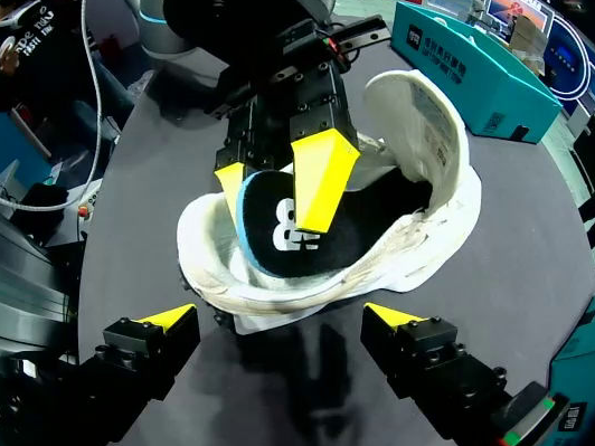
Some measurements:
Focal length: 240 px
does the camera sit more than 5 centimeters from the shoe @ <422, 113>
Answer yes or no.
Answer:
Yes.
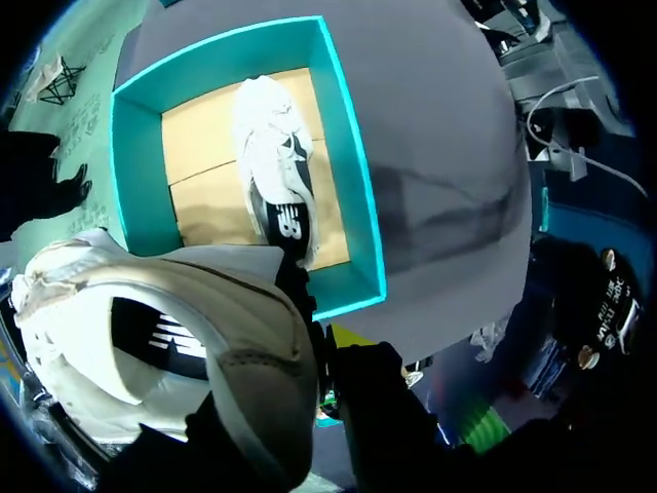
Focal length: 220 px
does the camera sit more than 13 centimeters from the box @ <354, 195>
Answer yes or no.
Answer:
Yes.
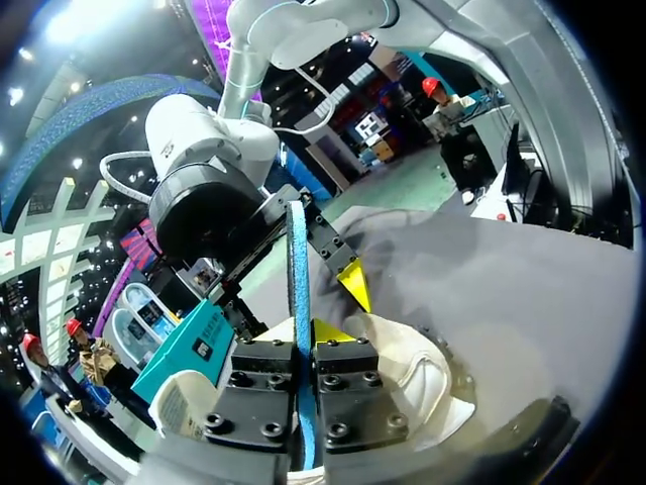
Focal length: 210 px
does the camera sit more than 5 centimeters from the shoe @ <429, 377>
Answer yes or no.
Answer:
Yes.
